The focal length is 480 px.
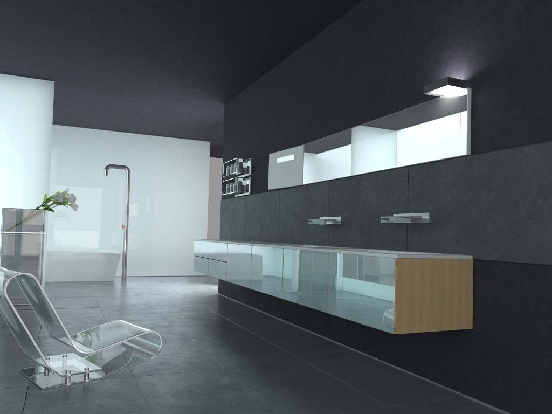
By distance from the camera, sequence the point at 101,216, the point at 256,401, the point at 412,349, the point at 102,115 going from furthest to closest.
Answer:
the point at 101,216, the point at 102,115, the point at 412,349, the point at 256,401

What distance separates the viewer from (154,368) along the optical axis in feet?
13.7

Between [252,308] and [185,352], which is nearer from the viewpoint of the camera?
[185,352]

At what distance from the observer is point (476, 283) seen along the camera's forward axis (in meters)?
3.64

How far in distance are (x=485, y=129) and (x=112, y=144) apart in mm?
10616

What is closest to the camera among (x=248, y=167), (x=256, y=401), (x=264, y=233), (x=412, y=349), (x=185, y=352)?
(x=256, y=401)

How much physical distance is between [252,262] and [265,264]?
406mm

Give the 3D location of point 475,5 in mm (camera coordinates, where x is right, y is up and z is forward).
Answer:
(1570, 1664, 3756)

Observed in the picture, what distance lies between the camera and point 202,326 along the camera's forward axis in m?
6.09

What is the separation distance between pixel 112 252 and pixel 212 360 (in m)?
7.67

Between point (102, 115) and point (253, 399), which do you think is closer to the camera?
point (253, 399)

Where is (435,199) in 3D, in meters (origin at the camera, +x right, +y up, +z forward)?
(1.35, 0.15, 4.04)

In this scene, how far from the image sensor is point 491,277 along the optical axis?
3.51 metres

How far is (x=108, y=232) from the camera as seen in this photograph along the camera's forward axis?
485 inches

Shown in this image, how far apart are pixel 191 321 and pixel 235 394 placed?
2990mm

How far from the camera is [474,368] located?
3.62 metres

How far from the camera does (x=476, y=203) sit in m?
3.64

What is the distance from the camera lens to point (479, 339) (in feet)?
11.8

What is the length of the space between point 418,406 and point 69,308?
5.59 meters

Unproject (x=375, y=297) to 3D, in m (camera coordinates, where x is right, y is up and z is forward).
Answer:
(0.74, -0.60, 3.55)

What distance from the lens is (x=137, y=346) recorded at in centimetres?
441

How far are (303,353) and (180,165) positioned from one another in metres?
9.18

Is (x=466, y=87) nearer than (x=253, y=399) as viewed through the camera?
No
